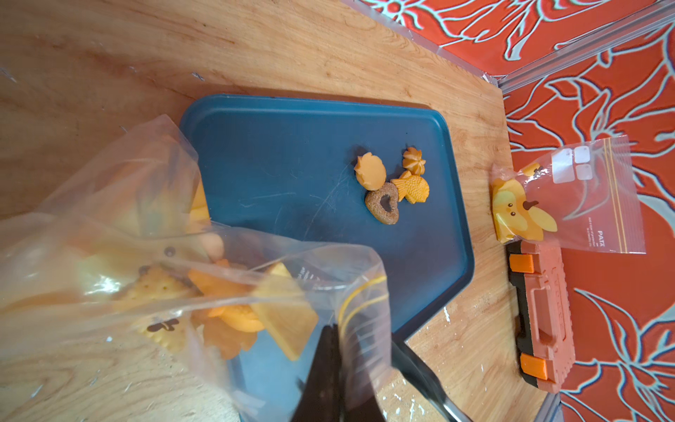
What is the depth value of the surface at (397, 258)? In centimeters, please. 30.3cm
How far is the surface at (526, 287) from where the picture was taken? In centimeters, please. 47.4cm
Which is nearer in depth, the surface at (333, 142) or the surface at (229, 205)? the surface at (229, 205)
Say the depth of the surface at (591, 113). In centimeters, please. 54.5cm
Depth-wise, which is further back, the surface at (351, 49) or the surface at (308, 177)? the surface at (351, 49)
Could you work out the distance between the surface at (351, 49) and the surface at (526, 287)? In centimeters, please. 52.3cm
